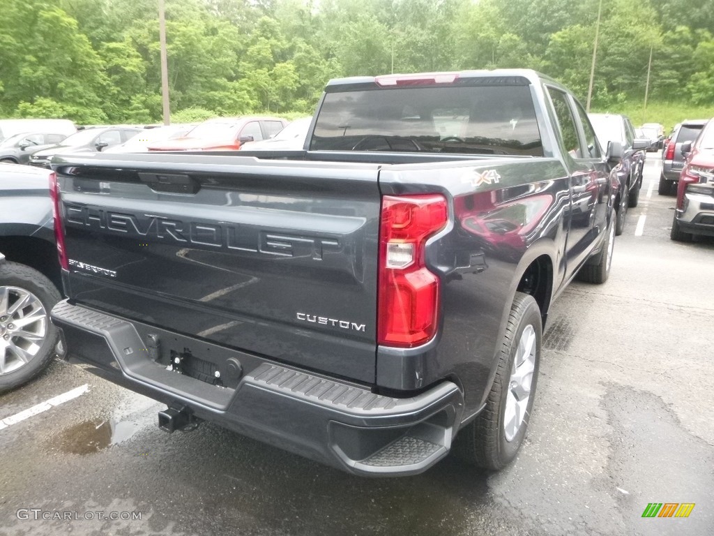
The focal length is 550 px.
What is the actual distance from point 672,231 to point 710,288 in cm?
299

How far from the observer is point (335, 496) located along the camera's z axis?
2.60m

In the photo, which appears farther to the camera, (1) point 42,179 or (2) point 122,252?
(1) point 42,179

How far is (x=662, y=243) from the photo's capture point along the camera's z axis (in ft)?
27.9

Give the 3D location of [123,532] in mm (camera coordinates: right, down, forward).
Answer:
(-1001, 1129, 2355)

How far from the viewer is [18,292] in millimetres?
3564

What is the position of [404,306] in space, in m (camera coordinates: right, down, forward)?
(0.16, 0.13, 1.81)

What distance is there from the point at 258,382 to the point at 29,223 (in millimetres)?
2521

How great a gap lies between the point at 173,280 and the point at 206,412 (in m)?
0.57

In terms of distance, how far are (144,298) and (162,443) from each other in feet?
3.31

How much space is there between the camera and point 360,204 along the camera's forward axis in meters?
1.82

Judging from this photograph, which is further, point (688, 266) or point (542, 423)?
point (688, 266)

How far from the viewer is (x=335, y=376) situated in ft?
6.52

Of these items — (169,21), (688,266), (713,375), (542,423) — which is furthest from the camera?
(169,21)

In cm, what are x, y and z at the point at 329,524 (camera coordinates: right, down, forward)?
(-12, 112, 240)

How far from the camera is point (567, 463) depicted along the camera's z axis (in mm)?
2840

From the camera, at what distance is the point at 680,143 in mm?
12141

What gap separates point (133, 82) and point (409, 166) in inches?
1573

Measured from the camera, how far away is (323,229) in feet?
6.10

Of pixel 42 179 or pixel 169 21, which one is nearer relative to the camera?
pixel 42 179

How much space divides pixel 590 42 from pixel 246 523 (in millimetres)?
63357

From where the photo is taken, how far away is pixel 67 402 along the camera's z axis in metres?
3.48

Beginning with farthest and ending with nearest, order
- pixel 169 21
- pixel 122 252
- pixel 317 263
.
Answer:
pixel 169 21, pixel 122 252, pixel 317 263
